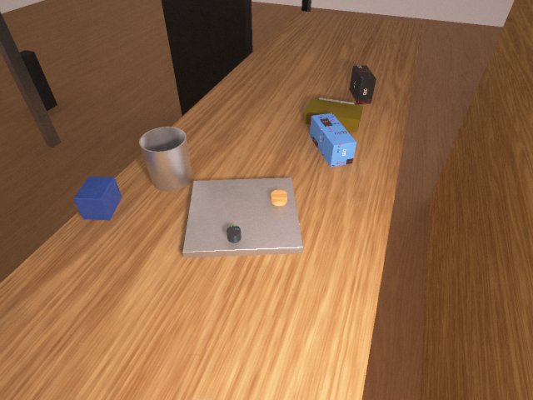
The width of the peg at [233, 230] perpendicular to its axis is 2.1cm.
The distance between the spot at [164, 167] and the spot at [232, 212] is 14.2cm.
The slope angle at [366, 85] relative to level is 90°.
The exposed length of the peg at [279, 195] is 1.2cm.
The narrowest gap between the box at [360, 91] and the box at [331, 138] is 16.1cm.
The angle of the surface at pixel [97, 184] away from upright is 90°.
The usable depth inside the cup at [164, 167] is 8.6cm.
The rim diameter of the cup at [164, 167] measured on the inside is 7.5cm.
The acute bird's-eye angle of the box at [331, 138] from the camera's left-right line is 74°.
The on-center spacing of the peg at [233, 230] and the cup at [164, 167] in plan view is 20.7cm.
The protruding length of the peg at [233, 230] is 1.6cm.
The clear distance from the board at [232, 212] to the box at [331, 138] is 9.3cm.
